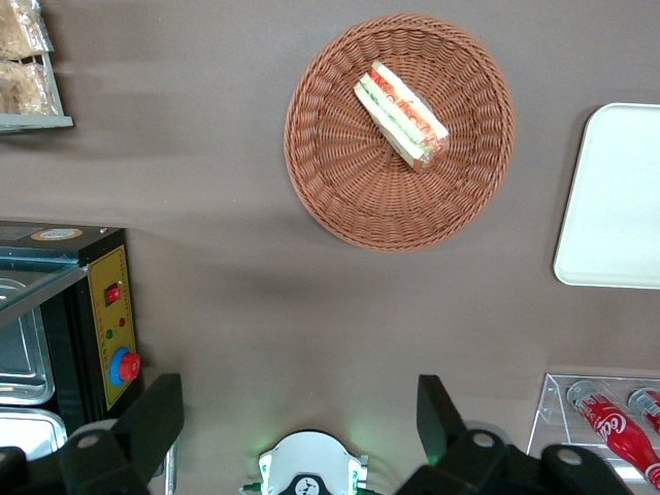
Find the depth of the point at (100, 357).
about 22.1 in
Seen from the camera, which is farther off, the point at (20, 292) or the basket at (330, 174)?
the basket at (330, 174)
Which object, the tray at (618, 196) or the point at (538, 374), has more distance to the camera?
the point at (538, 374)
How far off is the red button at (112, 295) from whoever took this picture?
about 22.9 in
